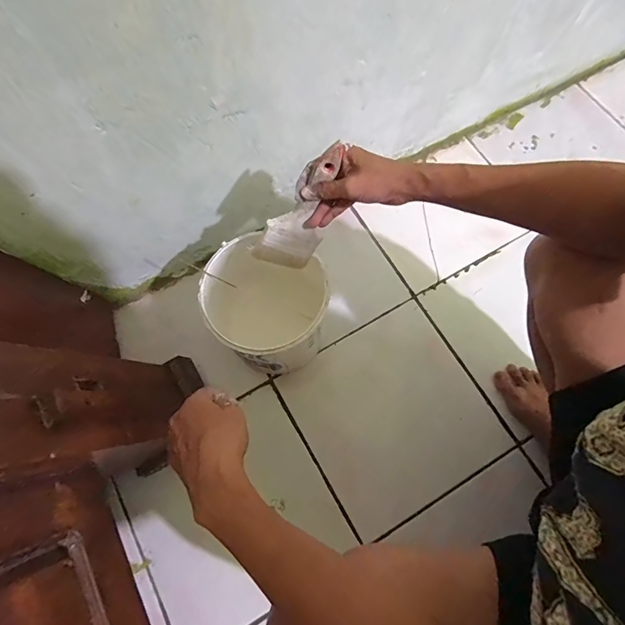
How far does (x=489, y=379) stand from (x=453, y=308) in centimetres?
13.9

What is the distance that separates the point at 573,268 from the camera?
38.8 centimetres

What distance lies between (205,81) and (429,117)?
1.550ft

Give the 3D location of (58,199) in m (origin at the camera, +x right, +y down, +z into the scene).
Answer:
(-0.309, -0.137, 0.479)

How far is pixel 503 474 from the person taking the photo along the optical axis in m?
0.644

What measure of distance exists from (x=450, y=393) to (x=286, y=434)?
29.4 cm

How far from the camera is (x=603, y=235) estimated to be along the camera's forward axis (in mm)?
359

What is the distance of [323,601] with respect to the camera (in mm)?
277

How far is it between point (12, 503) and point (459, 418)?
61.5 cm

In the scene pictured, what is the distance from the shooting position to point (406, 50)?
0.570 meters

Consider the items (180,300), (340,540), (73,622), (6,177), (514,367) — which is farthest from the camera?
(180,300)

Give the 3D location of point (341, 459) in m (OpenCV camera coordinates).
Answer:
(0.048, 0.246, 0.659)

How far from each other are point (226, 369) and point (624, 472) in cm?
59.4

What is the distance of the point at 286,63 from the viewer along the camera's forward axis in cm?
47.7

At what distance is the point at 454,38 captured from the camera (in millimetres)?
594

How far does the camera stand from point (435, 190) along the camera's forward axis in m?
0.410

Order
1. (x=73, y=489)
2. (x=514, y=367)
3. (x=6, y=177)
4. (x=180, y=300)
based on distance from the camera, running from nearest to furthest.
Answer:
(x=73, y=489), (x=6, y=177), (x=514, y=367), (x=180, y=300)

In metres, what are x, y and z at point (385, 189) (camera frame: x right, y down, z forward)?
(0.078, -0.131, 0.419)

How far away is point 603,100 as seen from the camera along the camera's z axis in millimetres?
893

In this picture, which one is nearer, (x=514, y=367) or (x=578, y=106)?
(x=514, y=367)

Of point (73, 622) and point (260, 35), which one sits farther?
point (260, 35)

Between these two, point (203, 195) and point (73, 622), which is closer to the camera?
point (73, 622)

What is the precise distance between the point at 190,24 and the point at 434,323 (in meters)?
0.567
